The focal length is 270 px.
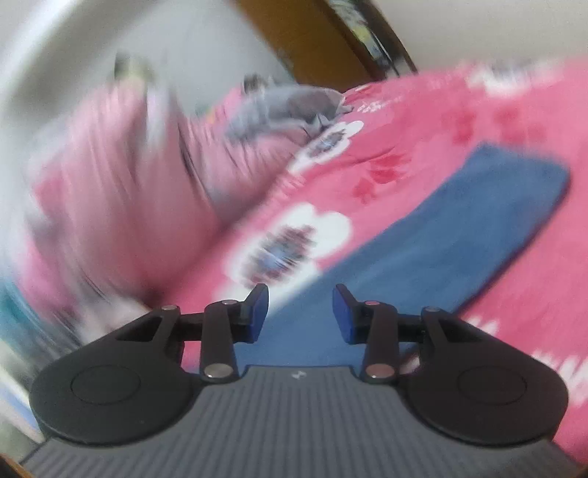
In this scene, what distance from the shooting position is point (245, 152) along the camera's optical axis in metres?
0.628

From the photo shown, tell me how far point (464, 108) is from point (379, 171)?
0.201 m

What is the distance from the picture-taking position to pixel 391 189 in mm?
351

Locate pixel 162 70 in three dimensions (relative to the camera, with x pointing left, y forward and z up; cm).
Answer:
(119.1, 192.0, 137.7)

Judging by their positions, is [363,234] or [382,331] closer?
[382,331]

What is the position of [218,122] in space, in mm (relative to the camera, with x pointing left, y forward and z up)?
(219, 691, 285)

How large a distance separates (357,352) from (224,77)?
2.407 metres

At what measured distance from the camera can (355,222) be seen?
350mm

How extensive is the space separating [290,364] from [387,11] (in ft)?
6.579

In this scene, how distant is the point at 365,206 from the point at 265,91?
0.599 m

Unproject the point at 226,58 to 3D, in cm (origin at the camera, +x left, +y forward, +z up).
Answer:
(61.4, 197.0, 144.1)

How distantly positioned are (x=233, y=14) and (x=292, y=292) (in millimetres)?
2454

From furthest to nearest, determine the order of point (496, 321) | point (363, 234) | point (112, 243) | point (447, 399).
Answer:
1. point (112, 243)
2. point (363, 234)
3. point (496, 321)
4. point (447, 399)

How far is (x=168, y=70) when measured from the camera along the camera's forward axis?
1930mm

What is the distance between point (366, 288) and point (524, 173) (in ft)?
0.633

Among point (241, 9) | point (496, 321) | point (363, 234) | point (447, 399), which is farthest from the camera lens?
point (241, 9)

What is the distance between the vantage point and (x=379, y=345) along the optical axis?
0.219 feet

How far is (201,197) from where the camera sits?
1.838ft

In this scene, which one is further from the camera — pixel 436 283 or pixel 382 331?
pixel 436 283

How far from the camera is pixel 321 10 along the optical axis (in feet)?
6.424

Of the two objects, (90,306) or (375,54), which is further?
(375,54)

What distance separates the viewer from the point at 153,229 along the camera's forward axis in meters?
0.506

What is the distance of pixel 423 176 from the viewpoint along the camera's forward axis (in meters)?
0.325
